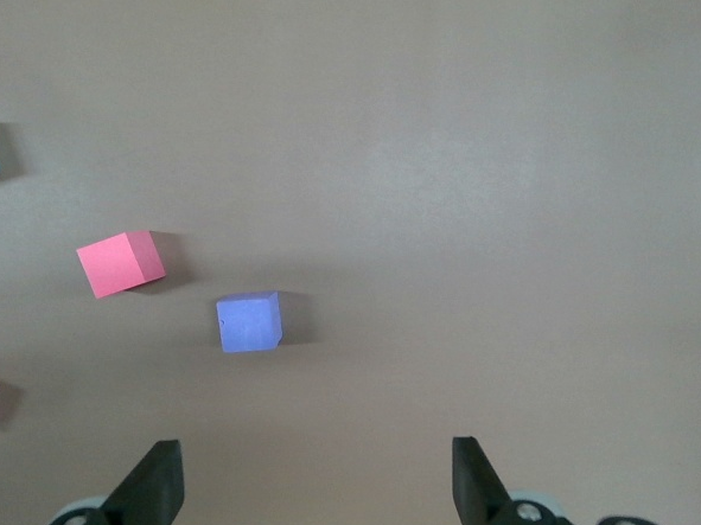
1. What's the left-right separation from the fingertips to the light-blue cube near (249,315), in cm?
9.6 cm left
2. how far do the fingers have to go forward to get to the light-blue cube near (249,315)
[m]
0.343 m
